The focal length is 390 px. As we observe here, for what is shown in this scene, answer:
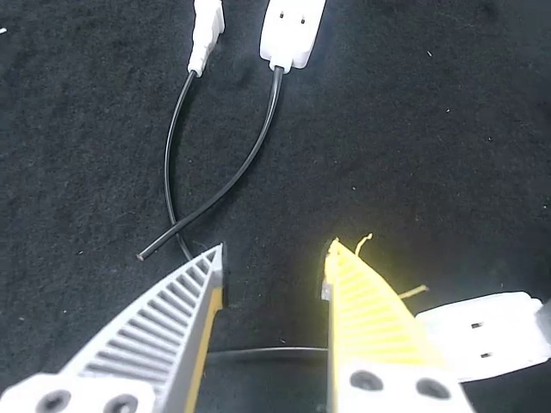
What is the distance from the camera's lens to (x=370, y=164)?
0.708 ft

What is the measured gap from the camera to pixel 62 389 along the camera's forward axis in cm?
6.9

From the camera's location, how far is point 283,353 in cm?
17.2

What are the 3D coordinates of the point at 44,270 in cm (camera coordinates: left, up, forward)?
(10.0, -3.2, 17.9)

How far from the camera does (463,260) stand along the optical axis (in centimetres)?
19.6

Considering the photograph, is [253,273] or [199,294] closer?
[199,294]

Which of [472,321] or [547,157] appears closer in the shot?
[472,321]

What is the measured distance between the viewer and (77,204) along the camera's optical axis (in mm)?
193

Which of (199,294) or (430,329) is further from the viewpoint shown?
(430,329)

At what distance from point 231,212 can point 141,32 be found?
132mm

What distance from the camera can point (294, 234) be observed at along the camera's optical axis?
0.195 metres

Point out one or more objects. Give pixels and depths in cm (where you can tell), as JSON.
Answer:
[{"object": "loose plug", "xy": [207, 29], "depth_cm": 22.7}, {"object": "black cord", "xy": [267, 352]}]

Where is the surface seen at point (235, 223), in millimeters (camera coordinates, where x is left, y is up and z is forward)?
(15, -11, 195)

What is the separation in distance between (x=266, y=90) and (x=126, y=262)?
12.5cm

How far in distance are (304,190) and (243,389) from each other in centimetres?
9.9

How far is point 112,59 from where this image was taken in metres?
0.232

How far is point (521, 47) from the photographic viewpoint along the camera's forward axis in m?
0.264

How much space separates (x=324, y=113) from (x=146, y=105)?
10.1cm
